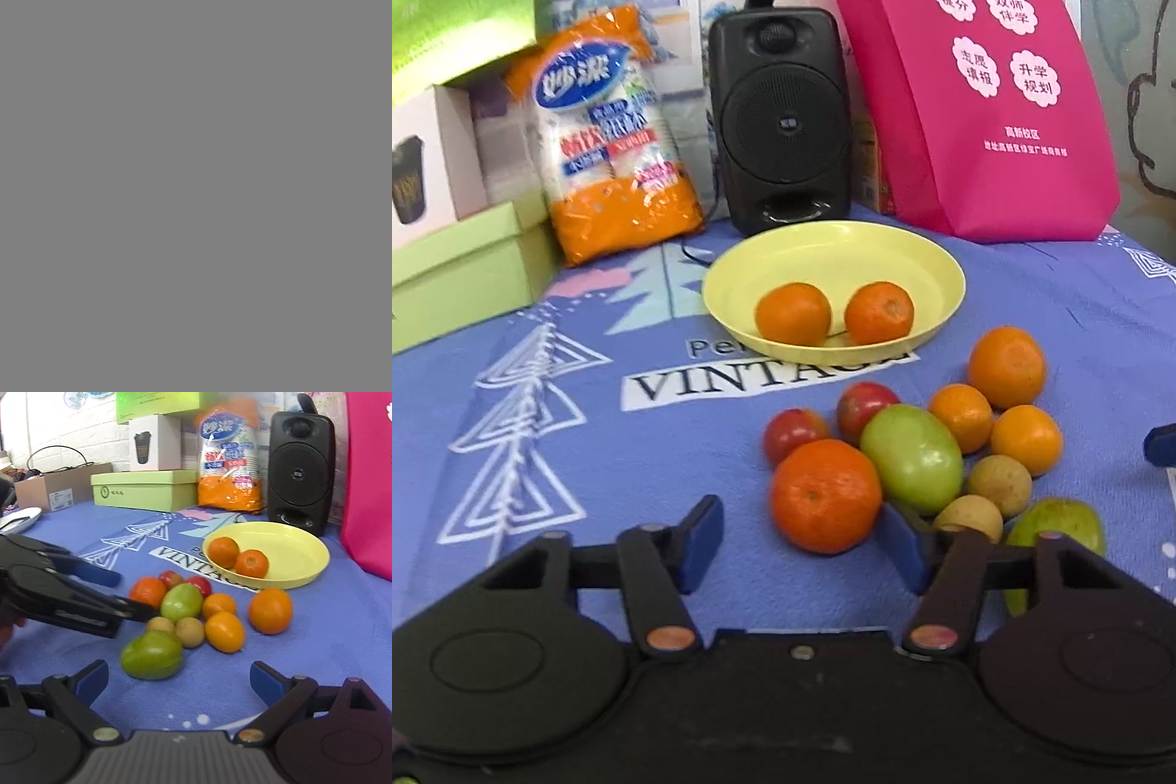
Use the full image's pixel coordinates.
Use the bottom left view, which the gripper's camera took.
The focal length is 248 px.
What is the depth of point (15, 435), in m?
0.988
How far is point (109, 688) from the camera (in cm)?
17.6
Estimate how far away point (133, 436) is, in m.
0.521
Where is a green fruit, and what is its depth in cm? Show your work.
Pixel: (151, 655)
Edges: (120, 655), (182, 655)
Apparent size = 182 - 120 = 62 px
Physical size ≈ 4.6 cm
Distance = focal length · physical size / apparent size = 248 · 4.6 / 62 = 18.4 cm
